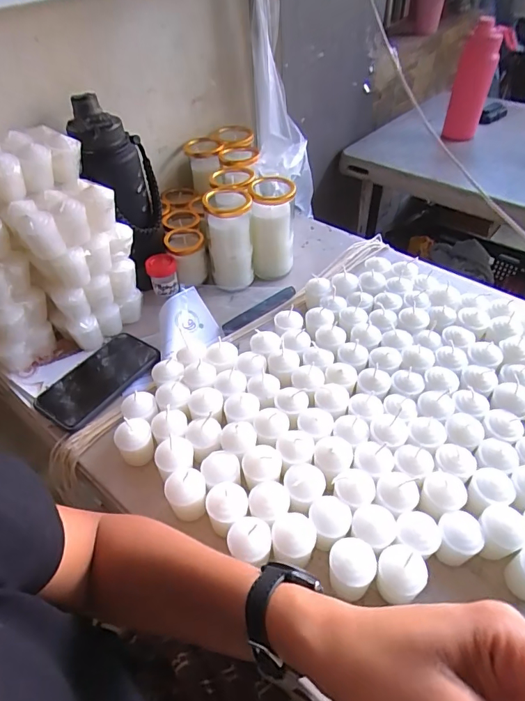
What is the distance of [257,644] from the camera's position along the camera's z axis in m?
0.23

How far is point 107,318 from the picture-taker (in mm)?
602

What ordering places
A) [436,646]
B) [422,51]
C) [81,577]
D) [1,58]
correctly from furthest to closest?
[422,51], [1,58], [81,577], [436,646]

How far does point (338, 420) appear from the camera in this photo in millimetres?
471

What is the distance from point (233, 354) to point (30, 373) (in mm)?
281

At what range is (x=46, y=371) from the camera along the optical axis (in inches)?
23.00

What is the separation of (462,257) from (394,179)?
306 millimetres

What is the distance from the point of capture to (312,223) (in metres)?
0.84

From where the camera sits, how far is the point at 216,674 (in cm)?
41.1

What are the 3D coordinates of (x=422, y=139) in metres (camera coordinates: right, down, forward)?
(0.410, -0.538, 1.103)

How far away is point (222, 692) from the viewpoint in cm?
40.2

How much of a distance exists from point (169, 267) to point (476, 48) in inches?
36.37

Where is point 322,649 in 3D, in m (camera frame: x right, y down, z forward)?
(0.027, 0.135, 0.194)

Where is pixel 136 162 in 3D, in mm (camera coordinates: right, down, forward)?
(-180, -268, 614)

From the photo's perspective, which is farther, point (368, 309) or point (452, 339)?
point (368, 309)

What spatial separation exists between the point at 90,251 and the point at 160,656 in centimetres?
44.7

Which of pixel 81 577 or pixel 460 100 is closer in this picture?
pixel 81 577

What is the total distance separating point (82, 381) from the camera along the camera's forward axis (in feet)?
2.27

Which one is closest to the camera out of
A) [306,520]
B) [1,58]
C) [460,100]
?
[306,520]

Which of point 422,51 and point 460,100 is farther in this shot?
point 422,51

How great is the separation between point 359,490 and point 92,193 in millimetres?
442

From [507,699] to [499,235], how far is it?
1.40m

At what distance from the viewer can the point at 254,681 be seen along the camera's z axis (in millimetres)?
411
